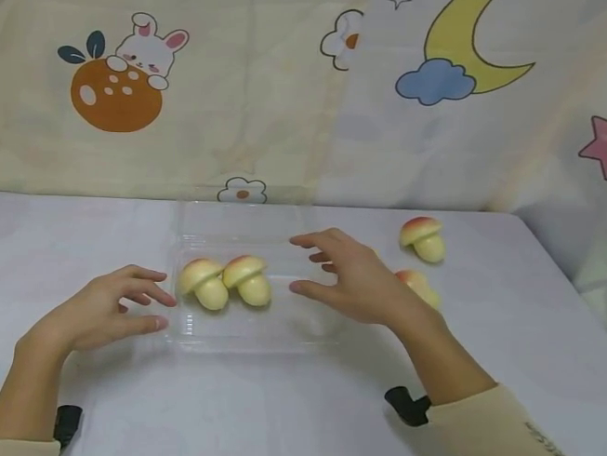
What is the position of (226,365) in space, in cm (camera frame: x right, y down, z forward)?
(-9.4, 18.5, 53.1)

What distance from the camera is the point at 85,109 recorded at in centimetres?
57.9

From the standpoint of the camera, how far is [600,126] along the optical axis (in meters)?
0.717

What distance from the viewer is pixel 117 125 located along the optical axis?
604mm

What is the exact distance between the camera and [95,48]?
1.679ft

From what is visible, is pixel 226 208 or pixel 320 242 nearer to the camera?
pixel 320 242

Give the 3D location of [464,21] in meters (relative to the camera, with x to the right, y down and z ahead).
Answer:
(0.203, -0.295, 0.587)

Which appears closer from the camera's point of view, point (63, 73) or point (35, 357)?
point (35, 357)

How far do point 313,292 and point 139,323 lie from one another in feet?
0.640

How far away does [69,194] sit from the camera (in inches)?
27.55

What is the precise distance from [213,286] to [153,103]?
0.986 ft

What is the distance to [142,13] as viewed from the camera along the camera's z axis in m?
0.478

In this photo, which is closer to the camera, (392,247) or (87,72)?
(87,72)

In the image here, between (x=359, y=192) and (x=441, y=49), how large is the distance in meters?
0.284

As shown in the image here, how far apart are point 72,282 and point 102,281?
0.539 feet

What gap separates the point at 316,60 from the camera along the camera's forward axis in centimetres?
60.5

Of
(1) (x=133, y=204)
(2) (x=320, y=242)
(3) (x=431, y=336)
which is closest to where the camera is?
(3) (x=431, y=336)

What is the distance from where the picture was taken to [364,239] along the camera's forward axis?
0.749 meters

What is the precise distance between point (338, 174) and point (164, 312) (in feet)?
1.285

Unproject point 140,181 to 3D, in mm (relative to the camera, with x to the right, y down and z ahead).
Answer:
(-278, -87, 704)

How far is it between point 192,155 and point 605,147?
23.92 inches

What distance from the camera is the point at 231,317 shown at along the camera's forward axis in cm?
59.1

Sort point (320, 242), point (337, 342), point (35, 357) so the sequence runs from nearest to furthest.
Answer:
point (35, 357) < point (320, 242) < point (337, 342)
